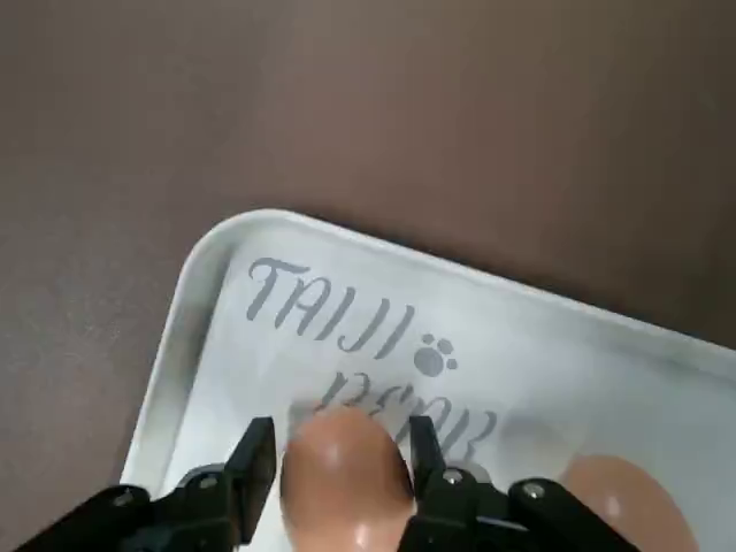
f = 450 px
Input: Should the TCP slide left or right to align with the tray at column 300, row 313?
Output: left
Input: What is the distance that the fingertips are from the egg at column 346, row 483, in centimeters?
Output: About 2.9 centimeters straight-line.
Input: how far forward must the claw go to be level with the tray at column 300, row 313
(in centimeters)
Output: About 1.6 centimeters, forward only.
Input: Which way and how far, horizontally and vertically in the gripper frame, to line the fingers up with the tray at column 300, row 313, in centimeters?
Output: Move the gripper 1.7 centimeters left and 4.0 centimeters up.
